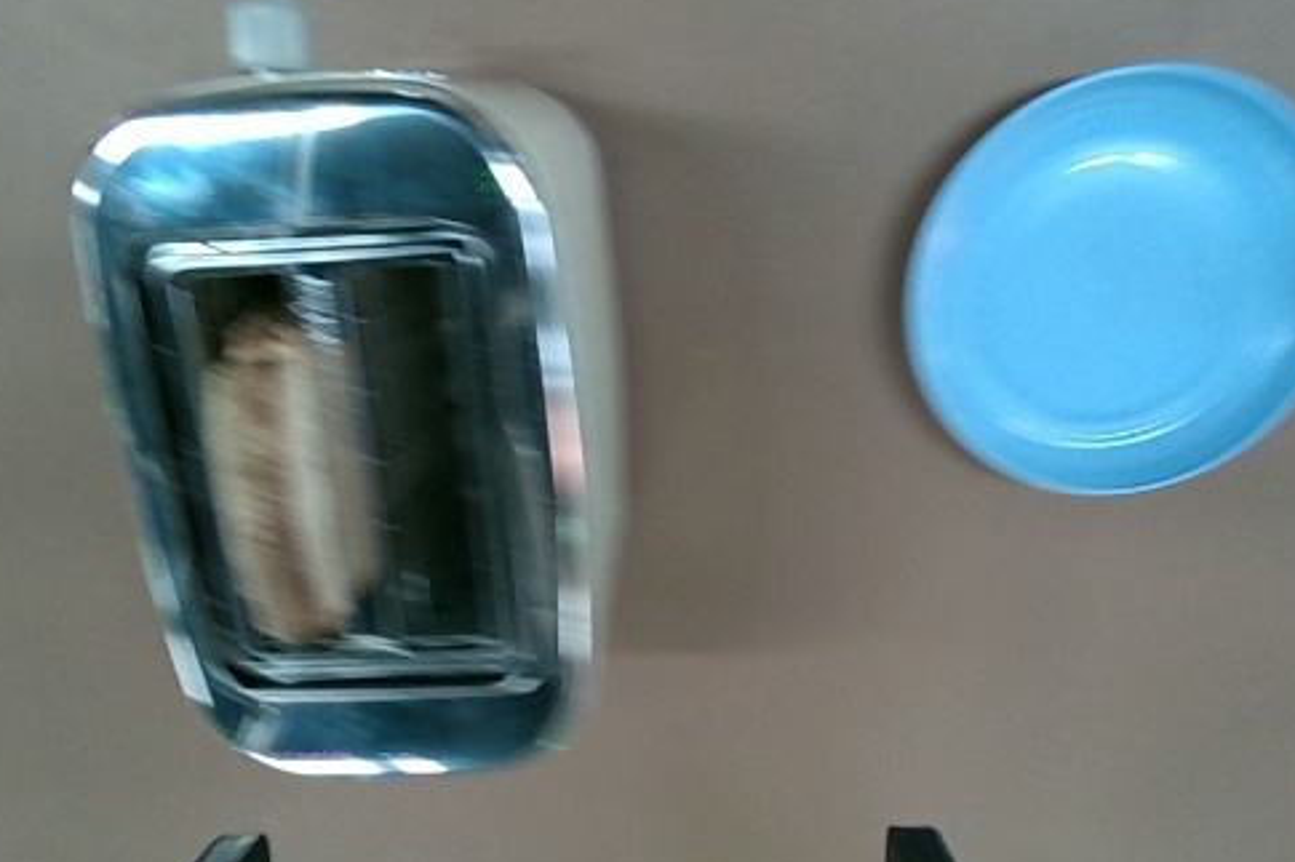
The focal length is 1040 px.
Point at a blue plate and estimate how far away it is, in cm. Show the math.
Location: (1133, 278)
Endpoints: (1132, 68), (1132, 489)
Apparent size = 489 − 68 = 421 px
Actual size ≈ 19.7 cm
Distance = focal length × actual size / apparent size = 1040 × 19.7 / 421 = 48.7 cm
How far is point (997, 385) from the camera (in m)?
0.50
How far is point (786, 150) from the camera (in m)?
0.48
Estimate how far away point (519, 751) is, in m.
0.38
